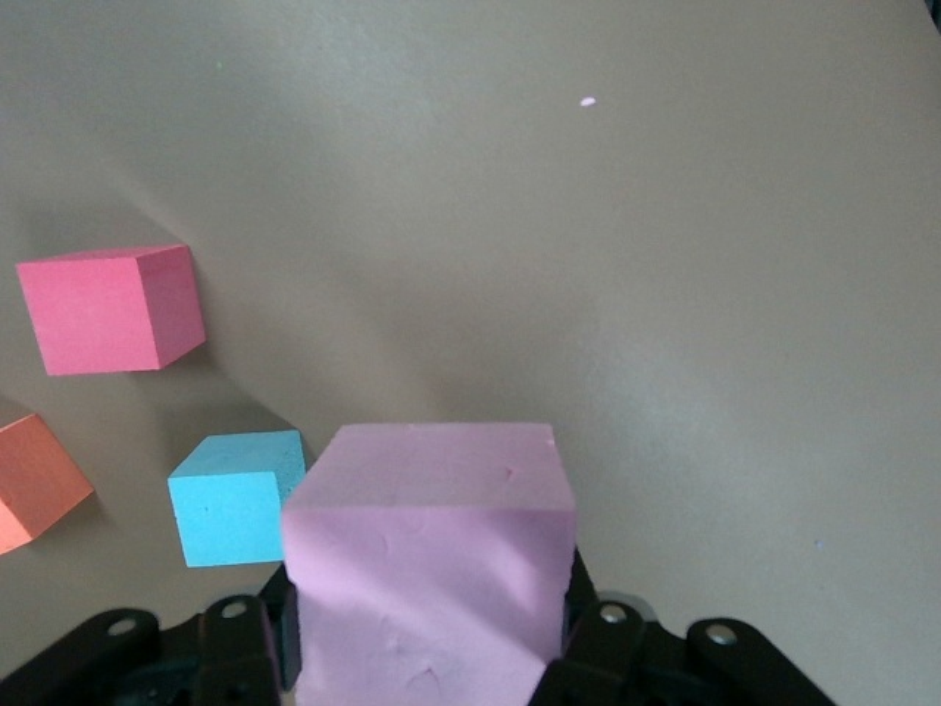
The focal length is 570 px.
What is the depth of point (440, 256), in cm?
34.9
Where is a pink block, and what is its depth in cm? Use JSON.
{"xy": [430, 533], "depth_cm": 11.9}
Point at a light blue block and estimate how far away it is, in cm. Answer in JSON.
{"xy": [230, 489], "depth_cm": 32.2}
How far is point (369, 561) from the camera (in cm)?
12.1
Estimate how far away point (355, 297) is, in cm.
35.4
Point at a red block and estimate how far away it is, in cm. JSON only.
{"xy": [44, 484], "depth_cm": 34.6}
